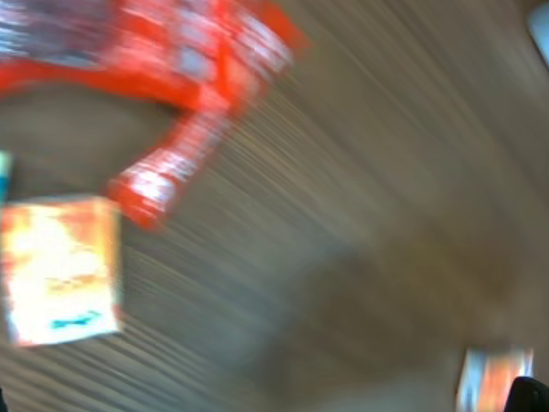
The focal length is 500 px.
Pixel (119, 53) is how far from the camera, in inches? ~9.1in
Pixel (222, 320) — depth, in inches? ~13.0in
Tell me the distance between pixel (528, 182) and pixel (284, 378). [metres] ~0.288m
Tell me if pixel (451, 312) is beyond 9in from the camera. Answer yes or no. yes
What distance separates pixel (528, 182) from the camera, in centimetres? ~46.7cm
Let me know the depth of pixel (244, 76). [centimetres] ~29.6cm
